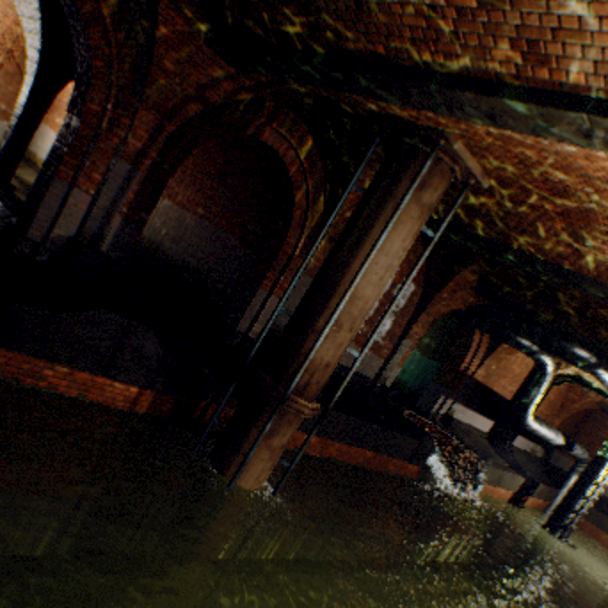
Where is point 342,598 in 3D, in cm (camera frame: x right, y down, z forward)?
(107, 823, 1483)

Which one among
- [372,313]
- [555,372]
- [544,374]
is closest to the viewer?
[372,313]

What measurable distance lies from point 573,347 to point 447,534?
8.67 metres

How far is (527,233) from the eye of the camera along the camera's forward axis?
31.6ft

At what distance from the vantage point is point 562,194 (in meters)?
7.93

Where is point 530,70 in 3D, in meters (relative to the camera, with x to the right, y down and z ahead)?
(1.84, -1.85, 5.09)

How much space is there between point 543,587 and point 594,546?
10.5 feet

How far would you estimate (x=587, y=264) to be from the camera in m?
9.08

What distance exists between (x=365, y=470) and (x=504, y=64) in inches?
448

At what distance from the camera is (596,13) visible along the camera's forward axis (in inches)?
168

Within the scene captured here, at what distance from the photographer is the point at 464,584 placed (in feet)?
70.4

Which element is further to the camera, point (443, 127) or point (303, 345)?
point (303, 345)

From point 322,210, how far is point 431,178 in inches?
184

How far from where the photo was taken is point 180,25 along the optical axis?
8756 mm

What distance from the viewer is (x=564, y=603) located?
26246mm

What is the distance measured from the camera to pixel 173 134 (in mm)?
10232

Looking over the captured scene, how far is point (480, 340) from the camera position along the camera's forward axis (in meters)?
20.0

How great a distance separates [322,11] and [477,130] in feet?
7.35

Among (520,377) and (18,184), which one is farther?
(520,377)

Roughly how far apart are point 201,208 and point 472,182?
938 centimetres

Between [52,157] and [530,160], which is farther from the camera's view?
[52,157]

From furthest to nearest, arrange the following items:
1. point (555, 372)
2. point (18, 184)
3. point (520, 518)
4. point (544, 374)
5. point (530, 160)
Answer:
point (520, 518) → point (555, 372) → point (18, 184) → point (544, 374) → point (530, 160)

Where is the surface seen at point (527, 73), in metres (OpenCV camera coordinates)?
(1.83, -1.84, 5.15)
